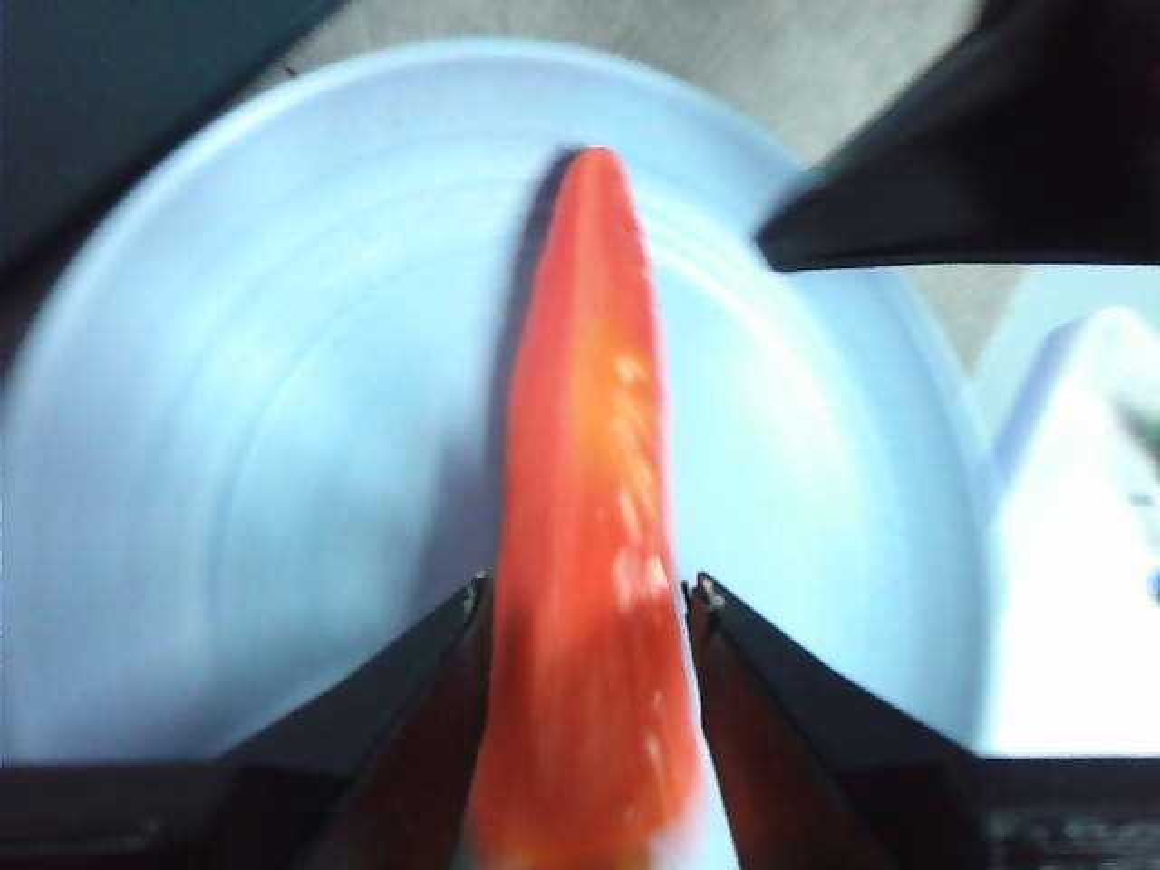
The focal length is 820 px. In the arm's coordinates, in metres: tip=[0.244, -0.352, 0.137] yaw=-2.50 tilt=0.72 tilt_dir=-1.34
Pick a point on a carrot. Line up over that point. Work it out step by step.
Carrot: pixel (582, 599)
Where the gripper would land: (557, 641)
Offset right in the picture ~ 0.005 m
Offset up in the picture ~ 0.008 m
Picture right, in the arm's axes = (cos(yaw), sin(yaw)) = (cos(-2.50), sin(-2.50)) = (-0.801, -0.598)
Picture up, in the arm's axes = (-sin(yaw), cos(yaw)) = (0.598, -0.801)
Move = offset right * picture right + offset up * picture up = 0.005 * (-0.801, -0.598) + 0.008 * (0.598, -0.801) = (0.001, -0.009) m
Target = tip + move = (0.244, -0.352) + (0.001, -0.009) = (0.245, -0.361) m
Length of the move = sqrt(0.001**2 + (-0.009)**2) = 0.009 m
Lined up before moving (within 0.02 m)? 0.009 < 0.02, so yes
